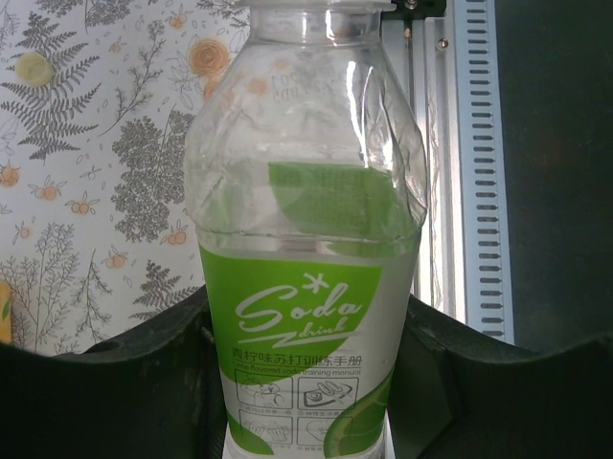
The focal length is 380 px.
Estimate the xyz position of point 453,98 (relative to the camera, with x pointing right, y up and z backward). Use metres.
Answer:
(0.143, 0.125, -0.355)

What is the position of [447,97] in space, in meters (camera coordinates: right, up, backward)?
(0.138, 0.127, -0.355)

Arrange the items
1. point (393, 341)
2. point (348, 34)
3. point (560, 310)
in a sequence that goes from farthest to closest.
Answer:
point (560, 310) → point (393, 341) → point (348, 34)

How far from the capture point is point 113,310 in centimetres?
33.2

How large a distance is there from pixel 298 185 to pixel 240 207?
0.013m

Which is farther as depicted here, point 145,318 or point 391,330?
point 145,318

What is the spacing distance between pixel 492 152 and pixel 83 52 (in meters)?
0.410

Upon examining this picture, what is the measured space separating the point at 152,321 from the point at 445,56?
1.233ft

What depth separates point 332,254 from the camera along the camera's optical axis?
7.6 centimetres

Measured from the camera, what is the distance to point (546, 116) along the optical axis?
0.350 meters

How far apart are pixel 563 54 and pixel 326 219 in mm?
413

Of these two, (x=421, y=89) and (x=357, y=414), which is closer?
(x=357, y=414)

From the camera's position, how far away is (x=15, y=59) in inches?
14.60

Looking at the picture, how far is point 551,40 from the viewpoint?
1.187 feet

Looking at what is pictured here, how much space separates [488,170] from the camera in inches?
13.56

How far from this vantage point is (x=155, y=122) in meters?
0.357

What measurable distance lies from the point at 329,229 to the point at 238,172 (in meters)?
0.021

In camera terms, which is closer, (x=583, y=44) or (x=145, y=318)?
(x=145, y=318)

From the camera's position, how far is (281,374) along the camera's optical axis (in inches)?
3.61

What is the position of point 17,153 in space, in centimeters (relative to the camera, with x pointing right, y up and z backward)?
(-27.3, 7.4, -35.6)

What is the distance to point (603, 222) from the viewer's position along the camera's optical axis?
0.334 m

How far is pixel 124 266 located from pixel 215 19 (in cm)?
25.7

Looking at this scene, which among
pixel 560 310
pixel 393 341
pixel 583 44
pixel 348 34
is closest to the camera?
pixel 348 34
